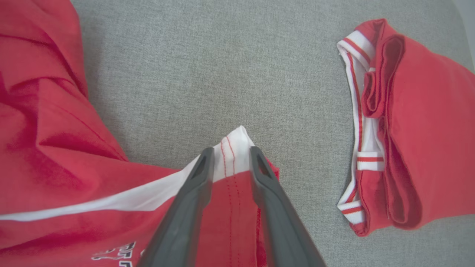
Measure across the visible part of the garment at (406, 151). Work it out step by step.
True size ≈ 14.4 cm
Endpoints: (406, 36), (406, 228)
Size in pixels = 228 - 36 = 192 px
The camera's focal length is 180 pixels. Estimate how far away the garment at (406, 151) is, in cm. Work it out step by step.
Distance from the camera = focal length · true size / size in pixels = 180 · 14.4 / 192 = 13.5 cm
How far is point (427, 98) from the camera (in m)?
0.144
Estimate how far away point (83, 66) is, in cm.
12.4
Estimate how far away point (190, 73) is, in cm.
14.5
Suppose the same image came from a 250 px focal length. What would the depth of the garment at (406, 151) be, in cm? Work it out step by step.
Distance from the camera = focal length · true size / size in pixels = 250 · 14.4 / 192 = 18.8 cm
